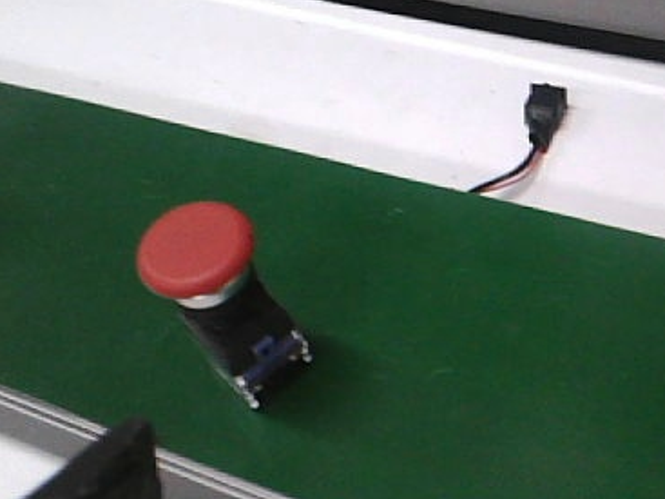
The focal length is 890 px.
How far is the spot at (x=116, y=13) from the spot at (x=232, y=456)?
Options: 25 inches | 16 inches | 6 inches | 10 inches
16 inches

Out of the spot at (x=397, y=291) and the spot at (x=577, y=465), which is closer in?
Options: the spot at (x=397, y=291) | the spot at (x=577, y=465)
the spot at (x=577, y=465)

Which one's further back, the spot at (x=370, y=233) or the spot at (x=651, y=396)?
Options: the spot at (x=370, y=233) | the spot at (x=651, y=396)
the spot at (x=370, y=233)

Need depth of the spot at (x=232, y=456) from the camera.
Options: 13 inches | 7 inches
13 inches

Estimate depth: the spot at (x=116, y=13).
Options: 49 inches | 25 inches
25 inches

